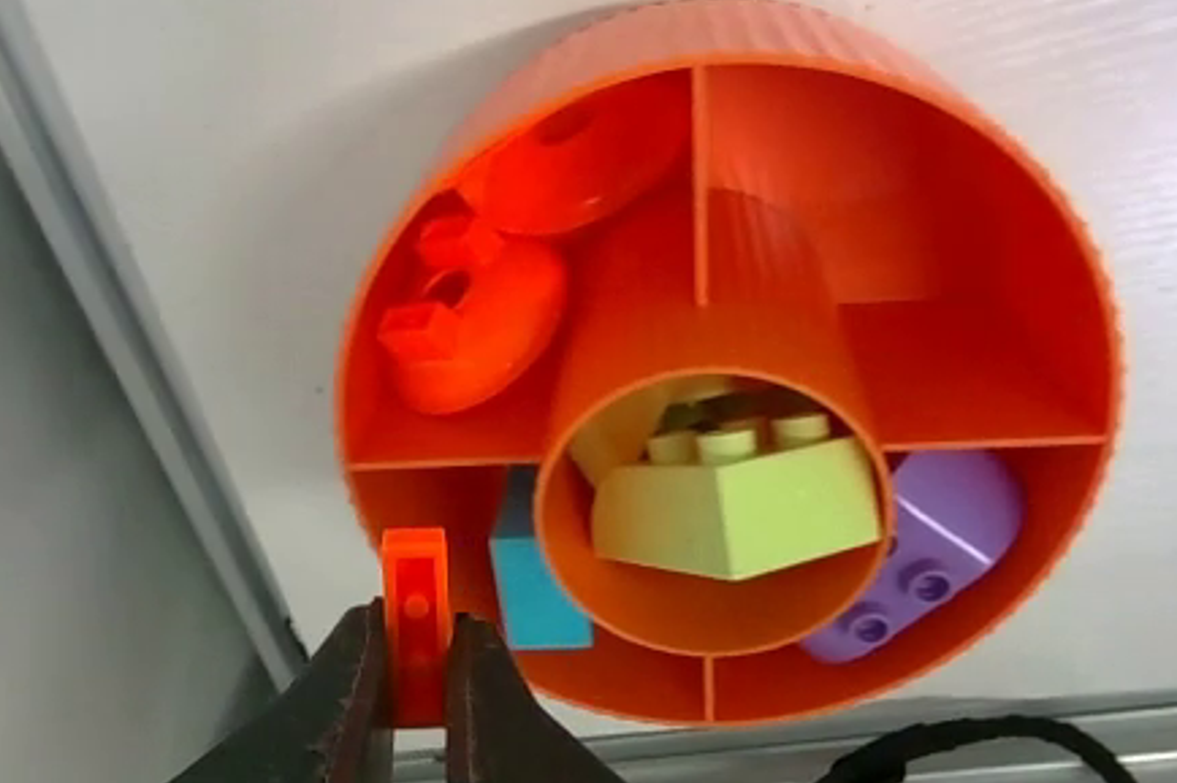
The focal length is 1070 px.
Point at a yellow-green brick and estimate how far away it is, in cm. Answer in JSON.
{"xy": [736, 508], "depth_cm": 17.4}
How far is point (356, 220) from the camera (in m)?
0.290
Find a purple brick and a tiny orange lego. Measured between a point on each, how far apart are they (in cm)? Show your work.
Purple brick: pixel (918, 564), depth ≈ 22.0 cm
Tiny orange lego: pixel (413, 594), depth ≈ 13.7 cm
Difference in the image plane ≈ 10.0 cm
Depth difference = 22.0 − 13.7 = 8.3 cm
Distance = √(difference in the image plane² + depth difference²) = √(10.0² + 8.3²) = 13.0 cm
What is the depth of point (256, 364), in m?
0.321
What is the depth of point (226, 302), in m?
0.310
